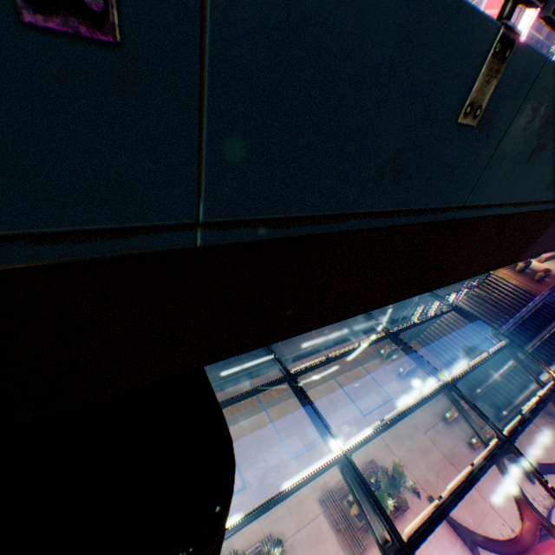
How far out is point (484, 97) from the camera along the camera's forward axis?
2.08 m

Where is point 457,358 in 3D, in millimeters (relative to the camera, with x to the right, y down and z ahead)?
(15836, 7136, 24422)

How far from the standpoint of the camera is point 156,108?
3.66ft

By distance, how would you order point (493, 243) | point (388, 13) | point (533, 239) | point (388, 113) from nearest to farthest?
point (388, 13) → point (388, 113) → point (493, 243) → point (533, 239)

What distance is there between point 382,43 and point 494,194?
2.57 meters

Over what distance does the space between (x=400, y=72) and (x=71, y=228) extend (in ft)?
6.28

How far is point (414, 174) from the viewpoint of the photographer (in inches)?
86.7

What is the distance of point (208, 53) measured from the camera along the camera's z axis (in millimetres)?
1101

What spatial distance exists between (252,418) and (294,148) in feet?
61.8

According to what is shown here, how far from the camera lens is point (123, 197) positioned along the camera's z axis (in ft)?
4.05

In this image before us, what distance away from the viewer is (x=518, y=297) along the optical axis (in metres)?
25.7

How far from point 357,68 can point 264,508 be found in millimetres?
10493

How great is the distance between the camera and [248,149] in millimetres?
1401

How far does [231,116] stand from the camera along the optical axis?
1.27 metres

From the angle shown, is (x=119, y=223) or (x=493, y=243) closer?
(x=119, y=223)

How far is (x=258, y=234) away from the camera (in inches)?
69.9

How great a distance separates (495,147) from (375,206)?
4.87 ft

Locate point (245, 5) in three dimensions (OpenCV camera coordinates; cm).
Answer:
(-12, -105, 108)

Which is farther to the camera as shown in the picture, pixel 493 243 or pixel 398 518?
pixel 398 518

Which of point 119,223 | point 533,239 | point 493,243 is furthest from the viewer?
point 533,239

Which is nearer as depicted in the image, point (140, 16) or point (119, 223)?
point (140, 16)

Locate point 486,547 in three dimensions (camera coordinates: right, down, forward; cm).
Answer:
(1002, 1292, 1327)

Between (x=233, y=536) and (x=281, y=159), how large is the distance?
17.2 metres
